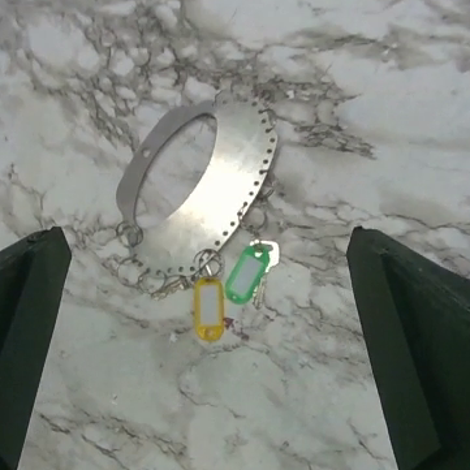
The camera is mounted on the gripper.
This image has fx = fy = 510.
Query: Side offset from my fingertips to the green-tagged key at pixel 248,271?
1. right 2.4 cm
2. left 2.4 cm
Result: 1. right 2.4 cm
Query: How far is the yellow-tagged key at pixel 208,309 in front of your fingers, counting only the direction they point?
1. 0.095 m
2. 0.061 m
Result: 1. 0.095 m
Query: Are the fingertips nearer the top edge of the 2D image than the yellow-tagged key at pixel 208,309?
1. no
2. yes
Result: 2. yes
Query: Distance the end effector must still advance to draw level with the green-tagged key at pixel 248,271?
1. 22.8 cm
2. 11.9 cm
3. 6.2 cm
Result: 2. 11.9 cm
